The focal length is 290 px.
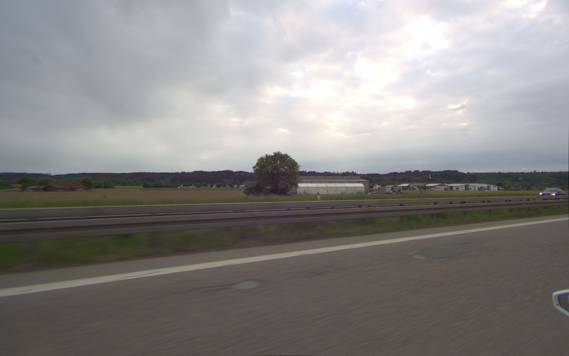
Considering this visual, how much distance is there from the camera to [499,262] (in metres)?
5.52

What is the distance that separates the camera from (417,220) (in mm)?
10663

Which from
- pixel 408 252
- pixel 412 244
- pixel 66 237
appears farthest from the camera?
pixel 412 244

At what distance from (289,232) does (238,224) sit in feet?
5.66

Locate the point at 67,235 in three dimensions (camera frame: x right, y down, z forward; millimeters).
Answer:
(-3899, 938, 5185)

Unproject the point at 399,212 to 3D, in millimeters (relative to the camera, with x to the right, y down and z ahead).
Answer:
(3775, 1036, 9725)

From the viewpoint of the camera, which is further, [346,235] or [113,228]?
[346,235]

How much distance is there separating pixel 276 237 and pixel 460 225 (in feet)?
23.4

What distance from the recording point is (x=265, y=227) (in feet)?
27.5

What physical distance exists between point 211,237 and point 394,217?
23.7 ft

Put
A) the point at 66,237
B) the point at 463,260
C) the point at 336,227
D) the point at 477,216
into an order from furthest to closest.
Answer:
the point at 477,216
the point at 336,227
the point at 463,260
the point at 66,237

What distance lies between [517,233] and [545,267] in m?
4.41

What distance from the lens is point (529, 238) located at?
8131 mm

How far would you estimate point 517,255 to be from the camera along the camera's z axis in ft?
20.2

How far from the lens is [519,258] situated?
5928 millimetres

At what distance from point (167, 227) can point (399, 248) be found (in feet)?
16.7

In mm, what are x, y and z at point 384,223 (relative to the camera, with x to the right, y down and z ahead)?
(3224, 1381, 9637)

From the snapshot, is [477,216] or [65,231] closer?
[65,231]

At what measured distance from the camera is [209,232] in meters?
7.54

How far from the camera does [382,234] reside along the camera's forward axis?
27.3 ft

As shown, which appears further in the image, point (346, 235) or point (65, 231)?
point (346, 235)

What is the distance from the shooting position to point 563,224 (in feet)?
36.7

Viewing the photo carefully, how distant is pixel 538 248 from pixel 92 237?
31.8 feet
